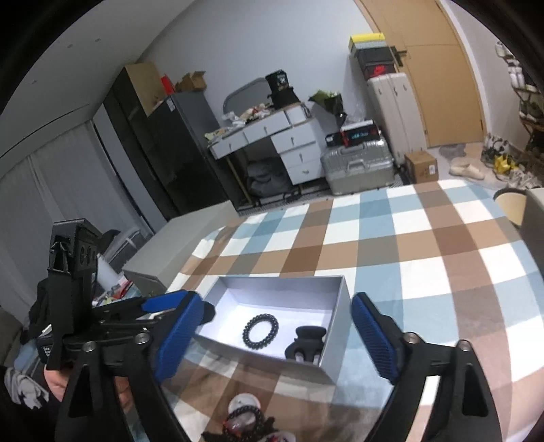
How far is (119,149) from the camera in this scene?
2175 mm

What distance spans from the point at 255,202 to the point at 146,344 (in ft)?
6.941

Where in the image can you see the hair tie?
(260, 332)

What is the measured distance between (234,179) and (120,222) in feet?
7.380

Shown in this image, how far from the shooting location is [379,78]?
97.9 centimetres

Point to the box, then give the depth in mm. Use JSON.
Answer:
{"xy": [282, 281], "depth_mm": 239}

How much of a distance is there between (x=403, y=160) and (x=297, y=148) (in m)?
0.829

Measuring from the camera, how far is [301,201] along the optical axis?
170.9 cm

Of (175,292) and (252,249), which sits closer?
(175,292)

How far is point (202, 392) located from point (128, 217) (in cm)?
361.2

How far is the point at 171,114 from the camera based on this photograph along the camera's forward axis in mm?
1609

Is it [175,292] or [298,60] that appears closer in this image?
[175,292]

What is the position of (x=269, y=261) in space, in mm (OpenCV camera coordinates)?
(-16, 47, 391)

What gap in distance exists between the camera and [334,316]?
0.543 feet

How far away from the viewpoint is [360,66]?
122.6 cm

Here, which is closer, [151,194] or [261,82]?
[261,82]

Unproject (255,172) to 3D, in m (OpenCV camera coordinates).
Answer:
(-0.220, -0.620, 1.983)

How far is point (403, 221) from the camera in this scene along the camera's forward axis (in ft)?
1.028

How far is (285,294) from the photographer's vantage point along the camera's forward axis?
0.837ft
